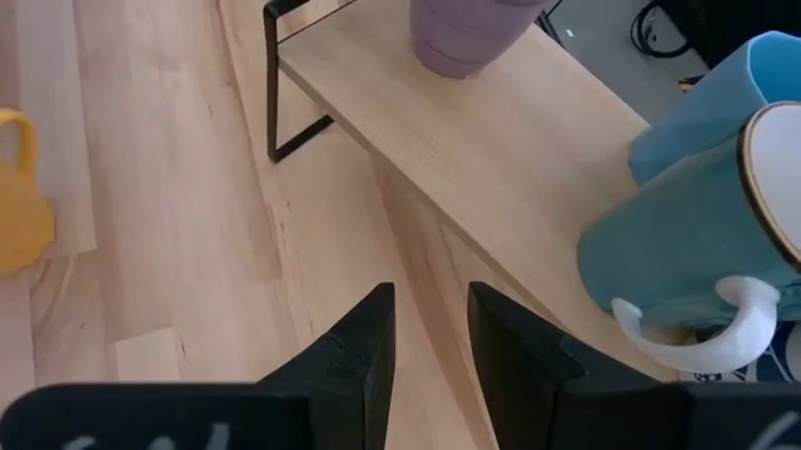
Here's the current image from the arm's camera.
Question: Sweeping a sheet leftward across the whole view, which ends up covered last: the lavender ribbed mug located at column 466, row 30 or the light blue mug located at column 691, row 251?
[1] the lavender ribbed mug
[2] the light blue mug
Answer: 1

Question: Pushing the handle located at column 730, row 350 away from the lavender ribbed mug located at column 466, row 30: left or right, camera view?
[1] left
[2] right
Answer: 2

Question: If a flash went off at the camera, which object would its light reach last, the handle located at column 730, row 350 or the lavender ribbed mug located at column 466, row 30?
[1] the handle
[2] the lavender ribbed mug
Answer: 2

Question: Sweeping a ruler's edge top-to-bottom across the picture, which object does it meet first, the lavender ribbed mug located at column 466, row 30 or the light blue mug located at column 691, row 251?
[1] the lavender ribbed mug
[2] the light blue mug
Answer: 1

